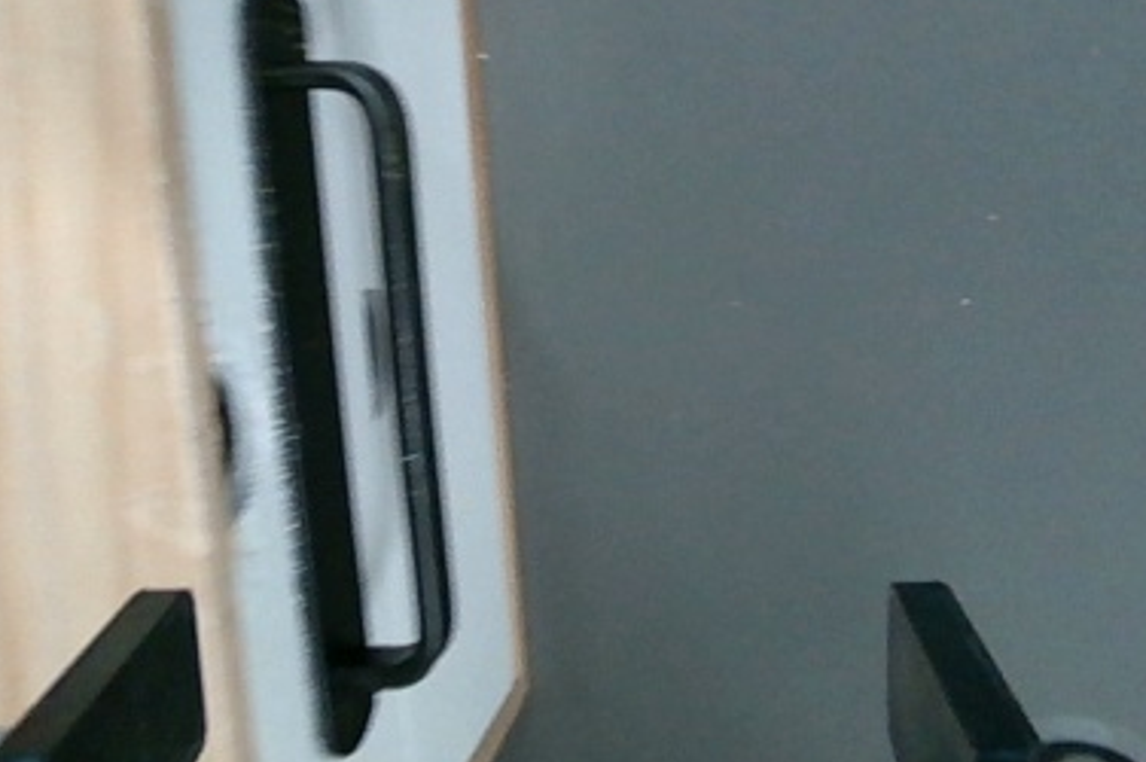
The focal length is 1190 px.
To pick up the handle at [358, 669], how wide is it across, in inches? ~1.5 inches
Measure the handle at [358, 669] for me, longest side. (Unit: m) ~0.167 metres
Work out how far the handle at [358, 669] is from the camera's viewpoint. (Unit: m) ~0.315 metres
